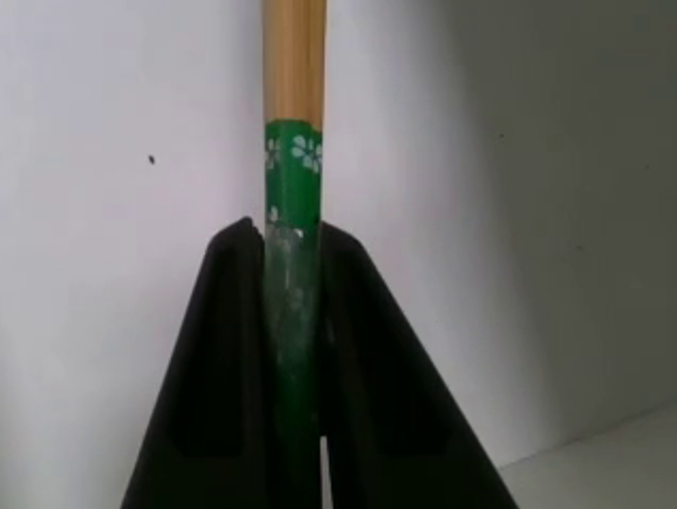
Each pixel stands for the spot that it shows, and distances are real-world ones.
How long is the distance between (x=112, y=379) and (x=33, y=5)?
0.12m

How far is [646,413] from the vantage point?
0.26 m

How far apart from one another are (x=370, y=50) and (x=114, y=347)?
13.0 centimetres

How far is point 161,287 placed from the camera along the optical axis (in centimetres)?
20.8

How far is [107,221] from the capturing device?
0.673 ft

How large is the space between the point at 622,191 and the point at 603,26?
60 millimetres

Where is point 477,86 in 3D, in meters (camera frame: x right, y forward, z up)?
(0.046, 0.249, 0.058)

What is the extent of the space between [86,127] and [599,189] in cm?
18.0

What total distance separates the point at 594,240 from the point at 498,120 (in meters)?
0.06

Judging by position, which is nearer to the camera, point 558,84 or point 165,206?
point 165,206

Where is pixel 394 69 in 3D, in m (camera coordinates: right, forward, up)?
(0.017, 0.239, 0.062)

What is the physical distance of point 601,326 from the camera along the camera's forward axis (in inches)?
10.16

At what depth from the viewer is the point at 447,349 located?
0.24 metres

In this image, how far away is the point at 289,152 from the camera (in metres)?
0.10

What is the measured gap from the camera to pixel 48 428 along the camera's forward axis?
0.660 feet

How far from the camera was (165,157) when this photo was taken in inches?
8.30

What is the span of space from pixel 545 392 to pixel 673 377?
0.172ft

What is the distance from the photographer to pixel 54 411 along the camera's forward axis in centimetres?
20.2

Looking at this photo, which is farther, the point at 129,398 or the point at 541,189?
the point at 541,189

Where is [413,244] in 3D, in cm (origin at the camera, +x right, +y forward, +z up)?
(2.3, 23.7, 0.3)

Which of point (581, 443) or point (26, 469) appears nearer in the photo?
point (26, 469)
